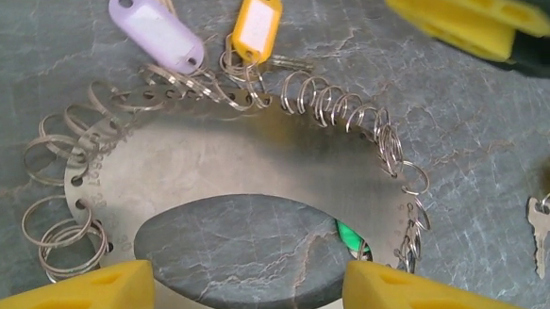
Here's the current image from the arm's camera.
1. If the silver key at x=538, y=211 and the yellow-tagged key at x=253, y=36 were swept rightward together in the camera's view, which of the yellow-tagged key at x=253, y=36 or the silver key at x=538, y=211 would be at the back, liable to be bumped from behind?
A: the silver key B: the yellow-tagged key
B
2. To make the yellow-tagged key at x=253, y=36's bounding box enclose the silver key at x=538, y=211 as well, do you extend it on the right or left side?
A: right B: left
A
